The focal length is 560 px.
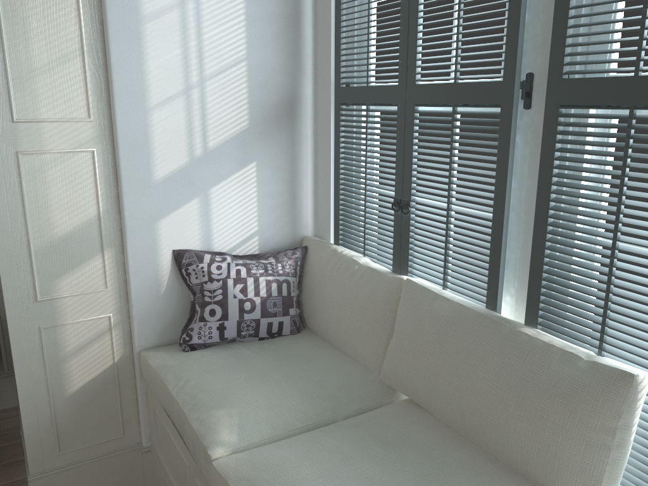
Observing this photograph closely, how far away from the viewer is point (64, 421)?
208cm

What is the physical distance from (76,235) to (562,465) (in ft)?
5.44

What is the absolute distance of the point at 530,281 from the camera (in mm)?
1445

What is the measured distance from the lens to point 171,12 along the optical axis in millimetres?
1936

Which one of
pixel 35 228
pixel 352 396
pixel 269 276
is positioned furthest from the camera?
pixel 269 276

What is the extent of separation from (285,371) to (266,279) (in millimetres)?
408

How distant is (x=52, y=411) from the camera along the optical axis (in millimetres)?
2045

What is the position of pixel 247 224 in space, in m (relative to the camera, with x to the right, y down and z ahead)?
(-0.31, -0.07, 2.25)

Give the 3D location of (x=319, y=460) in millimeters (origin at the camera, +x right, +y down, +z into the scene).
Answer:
(-10, 553, 1427)

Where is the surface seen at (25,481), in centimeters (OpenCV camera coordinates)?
(-123, 99, 232)

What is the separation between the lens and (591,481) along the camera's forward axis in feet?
4.00

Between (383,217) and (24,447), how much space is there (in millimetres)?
1681

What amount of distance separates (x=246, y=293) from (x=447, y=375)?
33.6 inches

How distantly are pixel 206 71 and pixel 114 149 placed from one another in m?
0.43

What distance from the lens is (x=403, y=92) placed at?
1.78 metres

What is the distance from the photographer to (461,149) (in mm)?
1595

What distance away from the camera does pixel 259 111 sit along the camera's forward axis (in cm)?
218

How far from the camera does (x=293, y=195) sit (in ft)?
7.66

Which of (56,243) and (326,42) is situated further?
(326,42)

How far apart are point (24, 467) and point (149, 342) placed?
89cm

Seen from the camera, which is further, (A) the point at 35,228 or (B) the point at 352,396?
(A) the point at 35,228

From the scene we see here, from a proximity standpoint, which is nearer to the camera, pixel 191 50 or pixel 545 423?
pixel 545 423

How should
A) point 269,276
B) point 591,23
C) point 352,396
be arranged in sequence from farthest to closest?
point 269,276, point 352,396, point 591,23
